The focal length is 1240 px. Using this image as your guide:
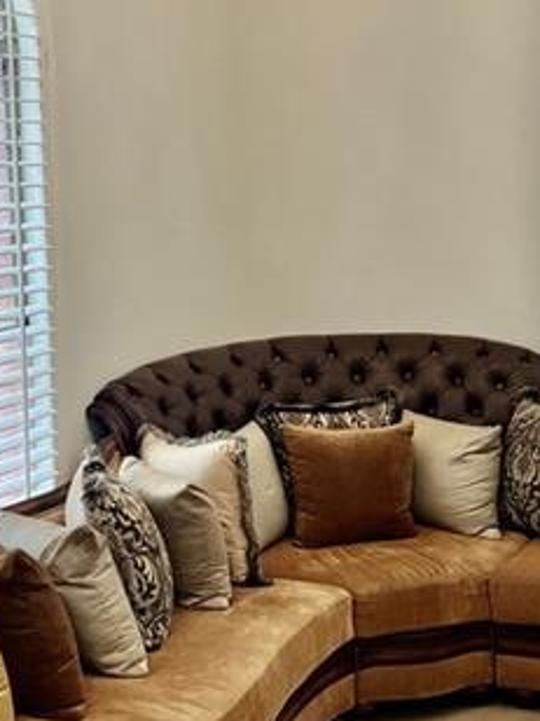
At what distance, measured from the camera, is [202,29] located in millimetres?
4685

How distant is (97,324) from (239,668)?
1.43 meters

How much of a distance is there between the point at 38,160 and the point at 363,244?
158 cm

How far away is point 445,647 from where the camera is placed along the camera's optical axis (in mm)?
3856

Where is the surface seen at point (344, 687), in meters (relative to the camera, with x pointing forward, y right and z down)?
(3.75, 0.22, 0.95)

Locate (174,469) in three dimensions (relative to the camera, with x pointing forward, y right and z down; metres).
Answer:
(3.81, -0.29, 0.33)

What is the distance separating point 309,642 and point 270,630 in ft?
0.54

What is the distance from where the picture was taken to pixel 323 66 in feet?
15.9

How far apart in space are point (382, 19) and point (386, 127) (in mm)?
420

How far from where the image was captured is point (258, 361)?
467 centimetres

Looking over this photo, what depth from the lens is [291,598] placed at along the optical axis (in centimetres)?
365

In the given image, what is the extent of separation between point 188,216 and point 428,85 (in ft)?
3.48

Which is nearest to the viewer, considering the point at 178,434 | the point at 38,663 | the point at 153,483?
the point at 38,663

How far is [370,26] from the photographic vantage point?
4768 mm

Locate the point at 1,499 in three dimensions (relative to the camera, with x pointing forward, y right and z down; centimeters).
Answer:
(369, -80, 41)

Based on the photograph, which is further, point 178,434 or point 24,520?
point 178,434

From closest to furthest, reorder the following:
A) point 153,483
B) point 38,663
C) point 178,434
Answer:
point 38,663
point 153,483
point 178,434

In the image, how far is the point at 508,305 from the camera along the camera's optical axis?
4.73m

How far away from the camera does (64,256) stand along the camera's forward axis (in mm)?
3951

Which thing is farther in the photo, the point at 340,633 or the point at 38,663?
the point at 340,633

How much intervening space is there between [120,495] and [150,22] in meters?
1.88

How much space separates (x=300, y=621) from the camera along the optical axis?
3.50 metres

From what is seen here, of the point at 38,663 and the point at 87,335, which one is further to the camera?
the point at 87,335
